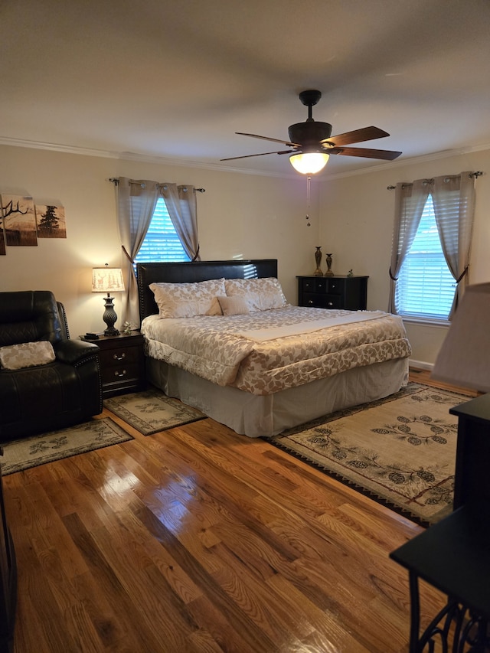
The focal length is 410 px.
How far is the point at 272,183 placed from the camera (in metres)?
5.67

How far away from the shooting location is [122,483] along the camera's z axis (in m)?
2.63

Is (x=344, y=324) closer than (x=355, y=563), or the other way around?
(x=355, y=563)

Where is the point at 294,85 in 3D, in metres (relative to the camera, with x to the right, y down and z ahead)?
(0.33, -1.59, 2.72)

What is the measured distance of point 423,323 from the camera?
513cm

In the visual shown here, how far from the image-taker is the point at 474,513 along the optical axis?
124 cm

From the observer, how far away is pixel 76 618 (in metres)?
1.65

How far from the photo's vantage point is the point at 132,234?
4543 millimetres

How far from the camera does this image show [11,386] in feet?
10.3

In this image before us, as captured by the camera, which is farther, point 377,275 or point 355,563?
point 377,275

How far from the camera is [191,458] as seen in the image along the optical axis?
295 cm

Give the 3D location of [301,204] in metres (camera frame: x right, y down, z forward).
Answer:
(0.82, -1.79, 6.02)

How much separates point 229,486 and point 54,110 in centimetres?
301

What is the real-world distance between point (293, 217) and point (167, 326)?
9.51 ft

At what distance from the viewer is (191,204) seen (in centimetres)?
490

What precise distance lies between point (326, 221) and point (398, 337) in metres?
2.71

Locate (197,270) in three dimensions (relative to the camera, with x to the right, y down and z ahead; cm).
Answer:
(-57, -67, 495)

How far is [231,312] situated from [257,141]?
1756 mm

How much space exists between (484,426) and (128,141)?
3.85m

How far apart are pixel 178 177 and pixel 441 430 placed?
383cm

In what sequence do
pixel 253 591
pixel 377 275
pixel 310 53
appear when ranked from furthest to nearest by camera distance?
1. pixel 377 275
2. pixel 310 53
3. pixel 253 591

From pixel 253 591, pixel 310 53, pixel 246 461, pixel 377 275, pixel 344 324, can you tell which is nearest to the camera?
pixel 253 591

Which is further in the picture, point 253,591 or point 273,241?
point 273,241
